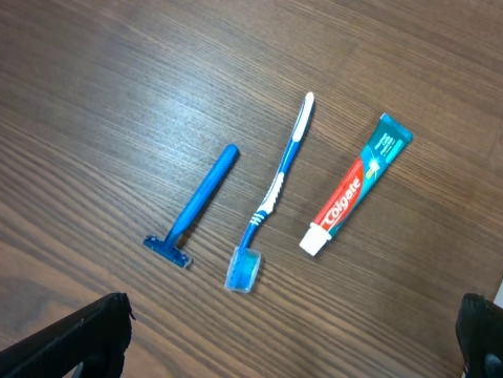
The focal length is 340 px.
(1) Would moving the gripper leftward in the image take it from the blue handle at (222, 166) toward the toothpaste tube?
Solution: no
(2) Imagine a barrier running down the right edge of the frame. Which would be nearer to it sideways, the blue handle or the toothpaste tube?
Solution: the toothpaste tube
